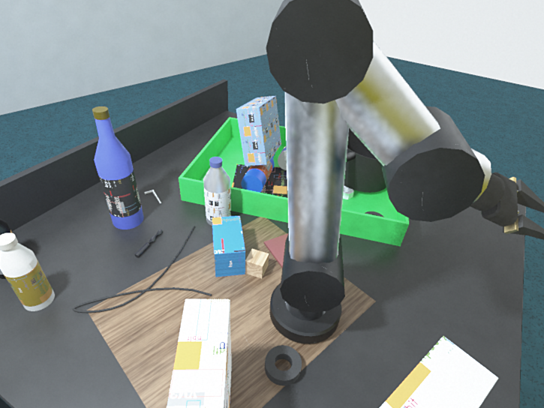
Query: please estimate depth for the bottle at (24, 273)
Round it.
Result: Roughly 65 centimeters
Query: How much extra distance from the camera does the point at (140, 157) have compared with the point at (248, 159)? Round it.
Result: Roughly 20 centimeters
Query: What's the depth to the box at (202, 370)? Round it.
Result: Roughly 44 centimeters
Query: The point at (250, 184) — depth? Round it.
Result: Roughly 97 centimeters
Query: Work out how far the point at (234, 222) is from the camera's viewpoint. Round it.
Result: Roughly 84 centimeters
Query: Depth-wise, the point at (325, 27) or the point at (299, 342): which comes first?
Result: The point at (325, 27)
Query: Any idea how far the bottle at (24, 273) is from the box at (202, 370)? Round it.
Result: Roughly 43 centimeters
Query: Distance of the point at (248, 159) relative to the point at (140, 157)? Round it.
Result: Roughly 41 centimeters
